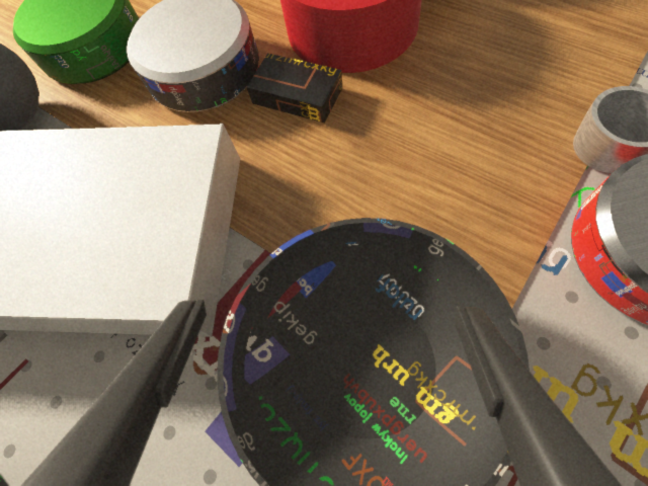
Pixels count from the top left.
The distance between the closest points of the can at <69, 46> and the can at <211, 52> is 2 centimetres.
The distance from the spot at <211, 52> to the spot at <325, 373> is 21 centimetres.
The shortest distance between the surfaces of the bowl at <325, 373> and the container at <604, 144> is 11 centimetres.
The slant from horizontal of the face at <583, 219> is 90 deg.
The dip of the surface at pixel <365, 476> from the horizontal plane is 39 deg.
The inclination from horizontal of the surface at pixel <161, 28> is 0 deg.
